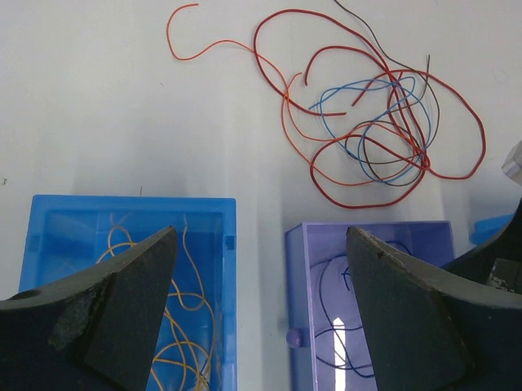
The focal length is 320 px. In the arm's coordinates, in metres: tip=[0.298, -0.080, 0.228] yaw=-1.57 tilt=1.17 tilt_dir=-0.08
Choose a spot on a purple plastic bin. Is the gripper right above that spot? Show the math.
Purple plastic bin: at (314, 243)
Spot straight below the gripper: (237, 257)
Gap right in the picture ~ 0.101 m
Gap up in the picture ~ 0.027 m
Picture right, in the arm's axes = (cos(yaw), sin(yaw)) = (cos(-1.57), sin(-1.57)) = (0.001, -1.000)
Picture up, in the arm's axes = (-sin(yaw), cos(yaw)) = (1.000, 0.001)
Move = gap right * picture right + gap up * picture up = 0.101 * (0.001, -1.000) + 0.027 * (1.000, 0.001) = (0.027, -0.101) m
New position = tip + move = (0.298, -0.080) + (0.027, -0.101) = (0.325, -0.181) m
Length of the move = sqrt(0.027**2 + (-0.101)**2) = 0.105 m
Lined up (within 0.02 m)? 0.105 >= 0.02, so no
